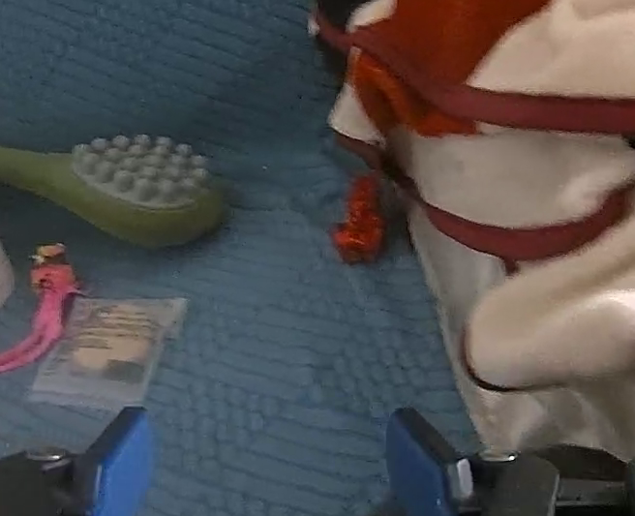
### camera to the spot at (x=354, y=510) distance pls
approx. 12.5 inches

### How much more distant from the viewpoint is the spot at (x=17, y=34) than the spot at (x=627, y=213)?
approx. 10.4 inches

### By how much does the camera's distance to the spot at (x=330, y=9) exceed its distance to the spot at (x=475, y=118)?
approx. 5.9 inches

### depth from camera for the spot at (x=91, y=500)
approx. 3.6 inches

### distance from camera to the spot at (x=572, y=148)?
approx. 9.0 inches

